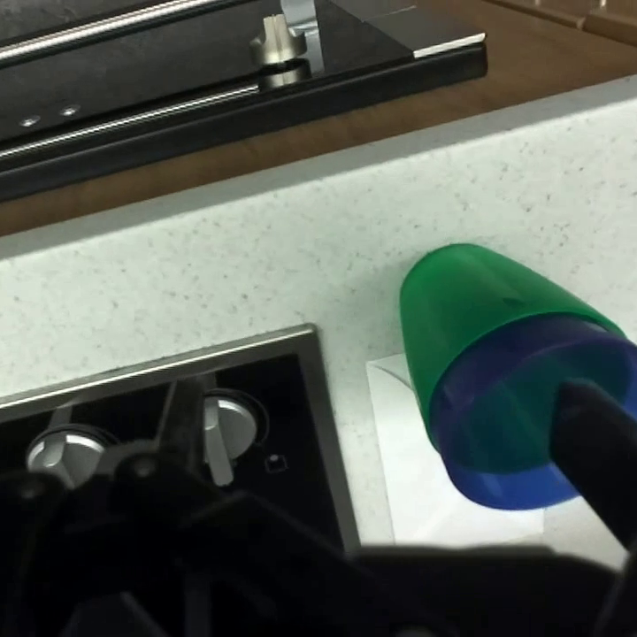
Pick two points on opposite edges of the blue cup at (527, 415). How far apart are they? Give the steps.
Real size ≈ 7.3 cm
Opposite edges: (451, 479), (622, 336)
Size in the image = √((622 - 451)² + (479 - 336)²) = 223 px
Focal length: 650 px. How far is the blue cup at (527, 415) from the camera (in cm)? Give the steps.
Distance from the camera = focal length × real size / size in the image = 650 × 7.3 / 223 = 21.3 cm
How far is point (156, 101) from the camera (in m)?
0.42
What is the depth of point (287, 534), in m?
0.09
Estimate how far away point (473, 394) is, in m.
0.21
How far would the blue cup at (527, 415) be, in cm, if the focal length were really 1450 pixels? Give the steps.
Distance from the camera = focal length × real size / size in the image = 1450 × 7.3 / 223 = 47.5 cm
